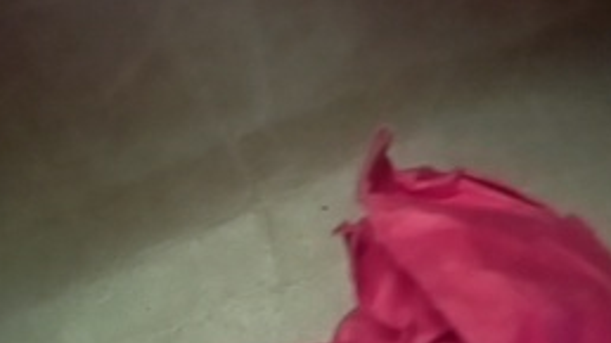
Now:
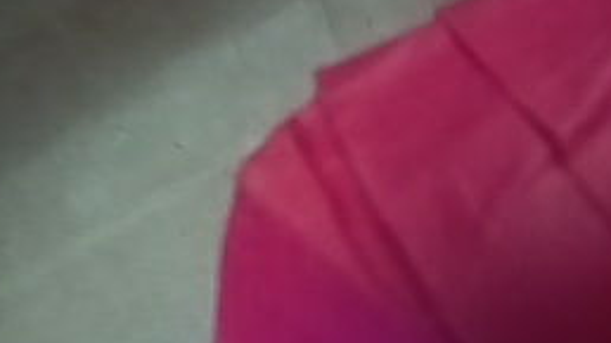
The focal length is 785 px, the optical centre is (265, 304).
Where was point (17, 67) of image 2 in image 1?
[39, 238]
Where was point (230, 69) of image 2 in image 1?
[191, 259]
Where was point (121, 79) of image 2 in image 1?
[112, 255]
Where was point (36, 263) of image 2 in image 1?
out of view
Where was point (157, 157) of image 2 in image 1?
[129, 316]
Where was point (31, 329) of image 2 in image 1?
out of view
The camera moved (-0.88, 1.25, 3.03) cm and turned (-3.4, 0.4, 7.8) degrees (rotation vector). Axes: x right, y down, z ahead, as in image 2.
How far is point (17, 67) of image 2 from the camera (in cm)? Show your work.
Match in image 1: (39, 238)
Lens distortion: small
Without the rotation = (39, 238) rotated by (3.4, -0.4, -7.8) degrees = (22, 223)
Shift in y = 223 − 67 = 156 px
Pixels from centre = 223 − 304 = -81 px
Depth = (focal length × move down − pixels from centre × move ahead) ÷ shift = (785 × 1.25 − (-81) × 3.03) ÷ 156 = (981.25 − (-245.43)) ÷ 156 = 1226.68 ÷ 156 = 7.9 cm
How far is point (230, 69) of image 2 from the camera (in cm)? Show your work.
Match in image 1: (191, 259)
Lens distortion: small
Without the rotation = (191, 259) rotated by (3.4, -0.4, -7.8) degrees = (176, 223)
Shift in y = 223 − 69 = 154 px
Pixels from centre = 223 − 304 = -81 px
Depth = (focal length × move down − pixels from centre × move ahead) ÷ shift = (785 × 1.25 − (-81) × 3.03) ÷ 154 = (981.25 − (-245.43)) ÷ 154 = 1226.68 ÷ 154 = 8.0 cm
